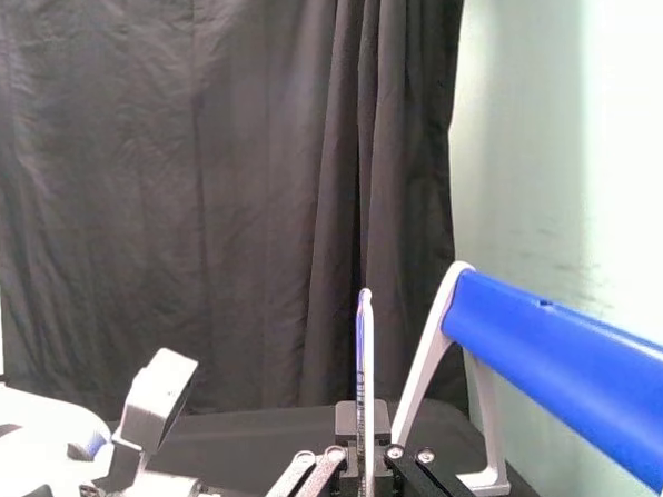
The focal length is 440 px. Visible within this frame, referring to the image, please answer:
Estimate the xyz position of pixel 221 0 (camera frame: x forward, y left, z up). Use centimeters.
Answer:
(111.4, 27.8, 62.9)

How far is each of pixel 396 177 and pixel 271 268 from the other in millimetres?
445

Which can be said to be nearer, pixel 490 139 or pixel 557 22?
pixel 557 22

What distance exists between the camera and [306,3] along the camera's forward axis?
3.514ft

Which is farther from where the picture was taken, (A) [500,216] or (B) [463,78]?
(B) [463,78]

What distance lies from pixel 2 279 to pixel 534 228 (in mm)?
1518

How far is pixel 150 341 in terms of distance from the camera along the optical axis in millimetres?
1263

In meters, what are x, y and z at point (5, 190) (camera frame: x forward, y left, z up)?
(1.312, 0.980, 0.174)

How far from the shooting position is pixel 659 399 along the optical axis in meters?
0.223

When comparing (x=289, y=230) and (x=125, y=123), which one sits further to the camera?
(x=125, y=123)

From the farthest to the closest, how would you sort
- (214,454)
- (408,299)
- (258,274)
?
(258,274)
(408,299)
(214,454)

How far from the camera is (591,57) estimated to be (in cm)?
77.0

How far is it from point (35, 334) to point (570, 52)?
5.241ft

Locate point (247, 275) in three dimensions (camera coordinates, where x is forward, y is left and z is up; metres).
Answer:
(1.177, 0.225, -0.072)

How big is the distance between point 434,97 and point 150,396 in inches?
33.93

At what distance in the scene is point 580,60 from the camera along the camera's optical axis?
0.794m

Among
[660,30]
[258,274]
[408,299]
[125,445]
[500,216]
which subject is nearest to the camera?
[125,445]

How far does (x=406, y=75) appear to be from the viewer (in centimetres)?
83.4

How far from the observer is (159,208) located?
1.213 meters

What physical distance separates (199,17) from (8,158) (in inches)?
28.36

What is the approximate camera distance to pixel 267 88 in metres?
1.116

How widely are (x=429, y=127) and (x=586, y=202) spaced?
33.7 cm

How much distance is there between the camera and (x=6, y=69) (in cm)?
126.8
